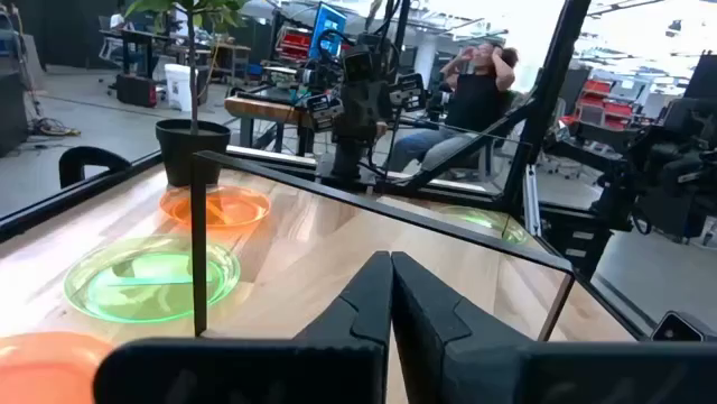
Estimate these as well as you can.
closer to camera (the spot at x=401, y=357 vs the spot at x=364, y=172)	the spot at x=401, y=357
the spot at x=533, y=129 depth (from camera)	73.0 centimetres
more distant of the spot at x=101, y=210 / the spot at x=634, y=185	the spot at x=634, y=185
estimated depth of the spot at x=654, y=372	3.5 centimetres
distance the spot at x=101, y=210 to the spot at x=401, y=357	54.7 centimetres
